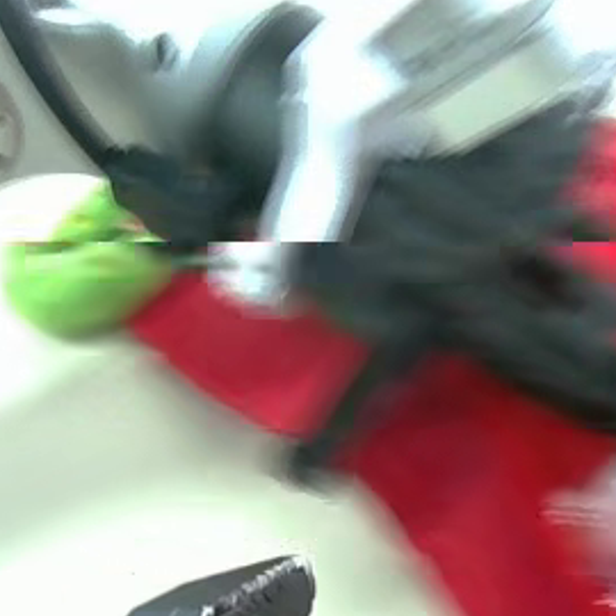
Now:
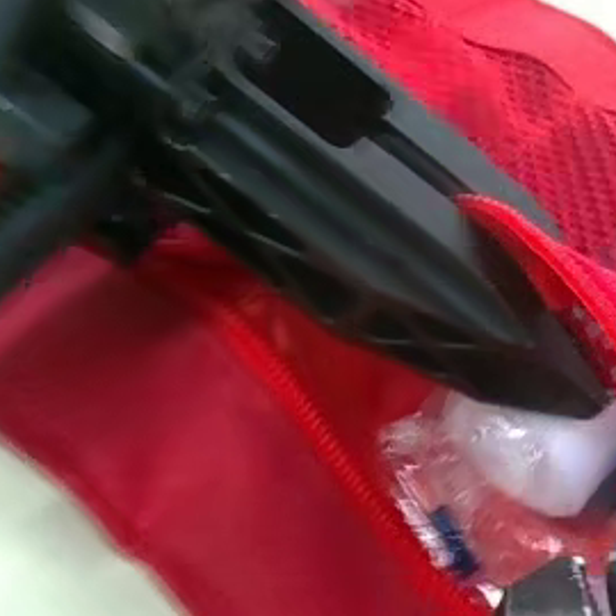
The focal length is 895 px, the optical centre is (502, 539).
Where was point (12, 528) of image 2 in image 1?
out of view
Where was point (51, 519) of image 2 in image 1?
out of view
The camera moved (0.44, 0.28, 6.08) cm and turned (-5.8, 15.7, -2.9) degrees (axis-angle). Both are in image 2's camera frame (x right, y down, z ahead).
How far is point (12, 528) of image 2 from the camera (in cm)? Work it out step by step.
In image 1: out of view, so can't triangulate
Depth by eye ≈ 14.2 cm
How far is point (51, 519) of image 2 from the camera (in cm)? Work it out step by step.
In image 1: out of view, so can't triangulate
Depth by eye ≈ 14.4 cm
